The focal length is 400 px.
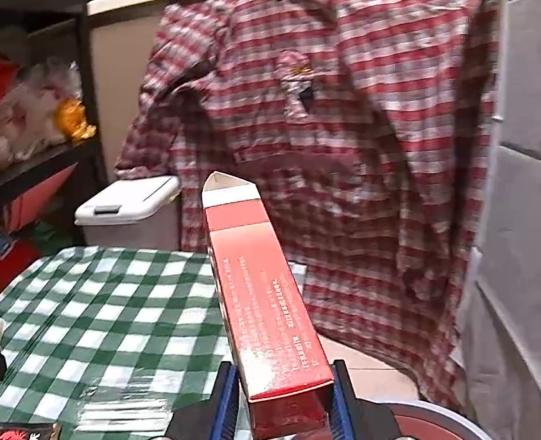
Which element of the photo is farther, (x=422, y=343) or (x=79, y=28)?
(x=79, y=28)

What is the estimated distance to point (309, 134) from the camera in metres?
0.77

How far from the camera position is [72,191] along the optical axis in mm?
967

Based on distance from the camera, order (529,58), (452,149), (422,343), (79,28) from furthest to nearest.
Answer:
1. (79,28)
2. (422,343)
3. (452,149)
4. (529,58)

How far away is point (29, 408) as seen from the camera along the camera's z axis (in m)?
0.33

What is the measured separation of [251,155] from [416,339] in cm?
52.5

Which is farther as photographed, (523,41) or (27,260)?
(27,260)

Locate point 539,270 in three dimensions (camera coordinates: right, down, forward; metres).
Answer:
(0.270, 0.041, 0.328)

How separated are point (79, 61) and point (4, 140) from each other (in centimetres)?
30.5

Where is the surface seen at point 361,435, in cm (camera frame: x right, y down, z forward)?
(2.0, 4.7, 7.6)

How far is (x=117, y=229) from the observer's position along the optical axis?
787 millimetres

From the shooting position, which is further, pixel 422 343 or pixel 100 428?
pixel 422 343

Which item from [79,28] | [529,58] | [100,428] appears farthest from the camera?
[79,28]

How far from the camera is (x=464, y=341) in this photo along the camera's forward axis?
50.7 centimetres

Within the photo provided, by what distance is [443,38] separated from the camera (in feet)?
1.59

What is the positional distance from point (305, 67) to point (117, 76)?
48.3 centimetres

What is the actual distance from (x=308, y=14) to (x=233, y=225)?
0.68 metres

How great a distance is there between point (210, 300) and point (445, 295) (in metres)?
0.39

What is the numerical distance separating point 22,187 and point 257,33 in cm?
56.8

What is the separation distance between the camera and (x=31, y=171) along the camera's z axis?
693 millimetres

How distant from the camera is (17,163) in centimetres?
74.7

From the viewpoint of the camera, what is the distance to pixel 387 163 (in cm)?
61.1

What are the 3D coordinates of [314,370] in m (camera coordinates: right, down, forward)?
(0.012, 0.041, 0.102)
